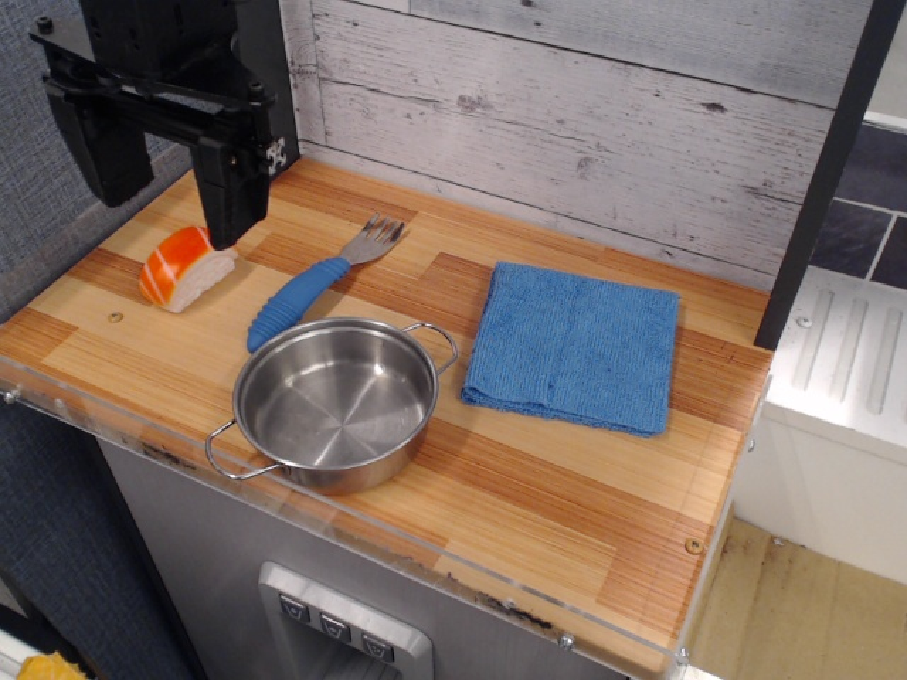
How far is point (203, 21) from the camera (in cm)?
29.7
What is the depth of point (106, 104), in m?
0.316
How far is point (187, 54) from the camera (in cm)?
29.6
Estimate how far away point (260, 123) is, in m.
0.290
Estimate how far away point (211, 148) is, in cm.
29.0
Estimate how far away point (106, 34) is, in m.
0.283
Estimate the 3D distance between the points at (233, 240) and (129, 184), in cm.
6.2
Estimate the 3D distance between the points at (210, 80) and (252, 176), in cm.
4.4
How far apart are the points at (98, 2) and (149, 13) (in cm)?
1.8
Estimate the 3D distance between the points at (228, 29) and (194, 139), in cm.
4.2
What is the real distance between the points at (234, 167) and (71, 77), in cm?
7.5
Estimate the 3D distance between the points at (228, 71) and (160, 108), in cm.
3.4
